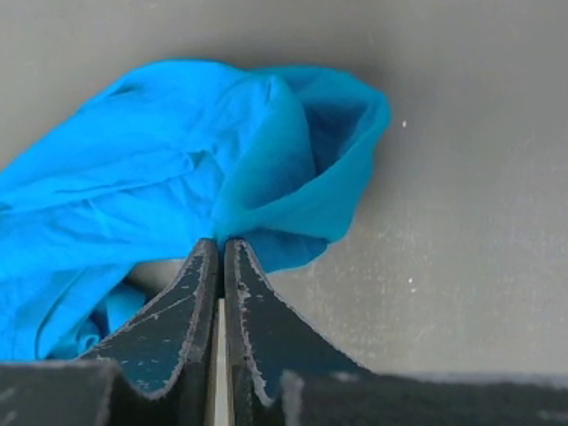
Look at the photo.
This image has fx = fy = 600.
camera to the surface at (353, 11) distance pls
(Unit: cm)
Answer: 31.7 centimeters
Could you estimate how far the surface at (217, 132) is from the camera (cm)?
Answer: 32.1 centimeters
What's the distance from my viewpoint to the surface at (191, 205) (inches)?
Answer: 13.0 inches
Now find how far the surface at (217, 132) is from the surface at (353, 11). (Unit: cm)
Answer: 9.9 centimeters
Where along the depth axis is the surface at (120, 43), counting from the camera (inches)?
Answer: 14.3 inches
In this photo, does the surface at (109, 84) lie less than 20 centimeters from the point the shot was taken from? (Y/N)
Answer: N
